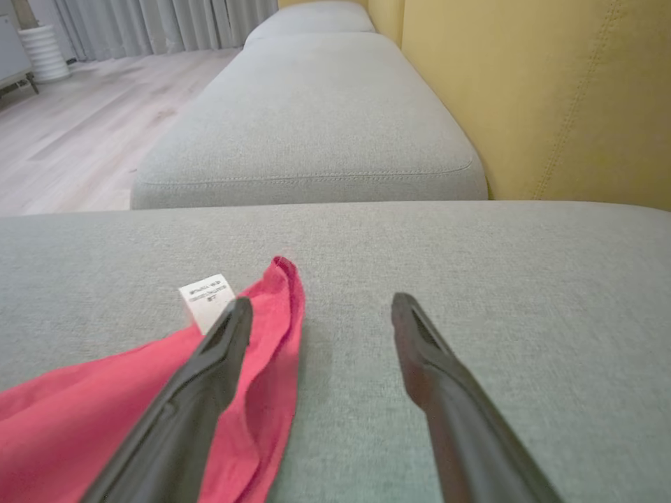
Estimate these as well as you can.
What's the front-to-back distance from point (361,362) to point (628,76), relative to the camera? (Unit: mm) Number only.
Answer:
179
Compare point (566,239) with point (349,367): which one is closer to the camera?
Answer:
point (349,367)
Is point (47,66) further away from the camera than point (6,34)?
Answer:
Yes
How far away from the viewer does point (476,104) sit? (Unit: mm) Number only.
Answer:
627
What's the spatial distance between point (361,362) and point (566,239)? (Unit: mm) Number only.
Answer:
225
